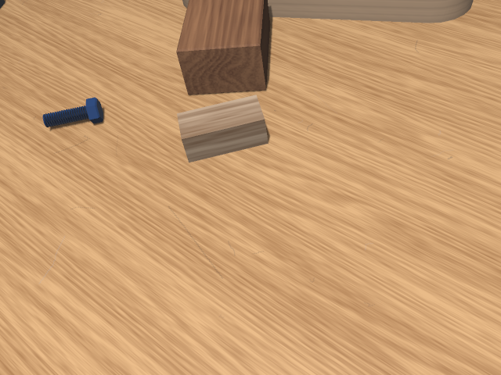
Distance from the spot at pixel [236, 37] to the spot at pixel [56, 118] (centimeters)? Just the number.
10.9
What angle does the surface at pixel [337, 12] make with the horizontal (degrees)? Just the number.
90
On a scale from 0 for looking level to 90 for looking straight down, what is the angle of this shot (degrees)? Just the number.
49
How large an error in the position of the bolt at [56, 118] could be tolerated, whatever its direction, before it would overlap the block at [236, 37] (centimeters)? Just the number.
5.0
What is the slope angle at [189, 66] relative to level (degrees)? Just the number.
90
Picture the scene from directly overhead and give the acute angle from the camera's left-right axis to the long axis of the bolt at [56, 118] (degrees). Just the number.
10
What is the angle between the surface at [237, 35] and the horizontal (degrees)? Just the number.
0
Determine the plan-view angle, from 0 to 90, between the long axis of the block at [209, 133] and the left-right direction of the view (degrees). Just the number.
12
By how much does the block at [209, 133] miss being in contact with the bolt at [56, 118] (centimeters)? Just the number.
5.0
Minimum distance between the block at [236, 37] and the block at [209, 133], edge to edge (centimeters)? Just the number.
2.3
